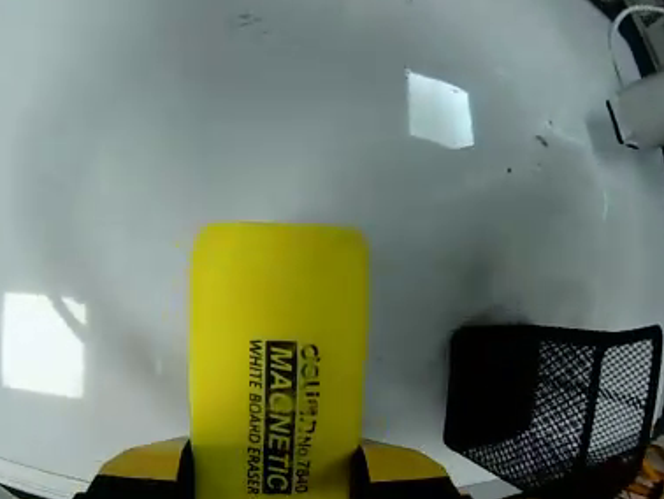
> Which one is closer up, the eraser near x=278, y=382 or the whiteboard near x=141, y=118?
the eraser
> Which one is closer up, the spot at pixel x=471, y=264 or the spot at pixel x=213, y=72?
the spot at pixel x=213, y=72
> Which one is closer up, the spot at pixel x=368, y=157 or the spot at pixel x=262, y=257?
the spot at pixel x=262, y=257
> Which one is closer up, the spot at pixel x=357, y=218 or the spot at pixel x=171, y=304?
the spot at pixel x=171, y=304
> How far is the spot at pixel x=329, y=6 from where the picture was taken, in centimeters?
approx. 20.2 cm
> Let me check the distance from the eraser near x=278, y=382 to the whiteboard near x=141, y=118. Measure in centimeters.
approx. 14.6 cm
> Find the real distance, not the image one, between the spot at pixel x=213, y=72 and the spot at pixel x=368, y=157. Measure in centimeters.
approx. 9.3 cm
> How far from the spot at pixel x=262, y=257 is the spot at pixel x=329, y=6, in centimeters?
approx. 19.6 cm
